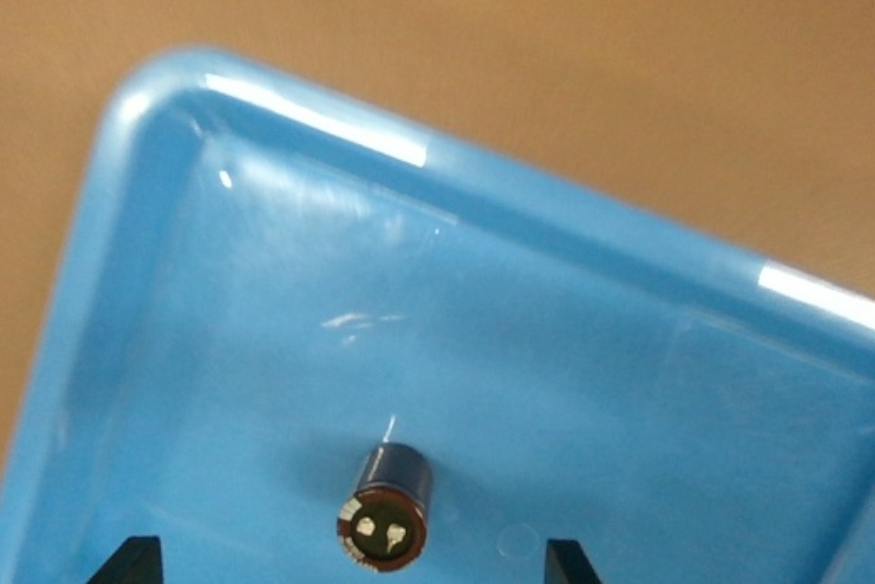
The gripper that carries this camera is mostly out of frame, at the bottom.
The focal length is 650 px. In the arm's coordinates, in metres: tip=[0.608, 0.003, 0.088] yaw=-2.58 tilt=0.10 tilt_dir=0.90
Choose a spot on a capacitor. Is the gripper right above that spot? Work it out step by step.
Capacitor: at (383, 516)
Spot straight below the gripper: (377, 499)
Offset right in the picture ≈ 0.002 m
Offset up in the picture ≈ -0.005 m
Picture right, in the arm's axes = (cos(yaw), sin(yaw)) = (cos(-2.58), sin(-2.58)) = (-0.846, -0.533)
Picture up, in the arm's axes = (-sin(yaw), cos(yaw)) = (0.533, -0.846)
Move = offset right × picture right + offset up × picture up = 0.002 × (-0.846, -0.533) + (-0.005) × (0.533, -0.846) = (-0.004, 0.003) m
Goal = tip + move = (0.608, 0.003) + (-0.004, 0.003) = (0.604, 0.006) m
Distance to move = √((-0.004)² + 0.003²) = 0.005 m
Lined up (within 0.02 m)? 0.005 < 0.02, so yes
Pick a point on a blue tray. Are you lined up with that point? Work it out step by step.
Blue tray: at (305, 272)
Spot straight below the gripper: (377, 499)
Offset right in the picture ≈ -0.032 m
Offset up in the picture ≈ 0.073 m
Picture right, in the arm's axes = (cos(yaw), sin(yaw)) = (cos(-2.58), sin(-2.58)) = (-0.846, -0.533)
Picture up, in the arm's axes = (-sin(yaw), cos(yaw)) = (0.533, -0.846)
Move = offset right × picture right + offset up × picture up = -0.032 × (-0.846, -0.533) + 0.073 × (0.533, -0.846) = (0.066, -0.045) m
Goal = tip + move = (0.608, 0.003) + (0.066, -0.045) = (0.674, -0.042) m
Distance to move = √(0.066² + (-0.045)²) = 0.080 m
Lined up (within 0.02 m)? 0.080 ≥ 0.02, so no
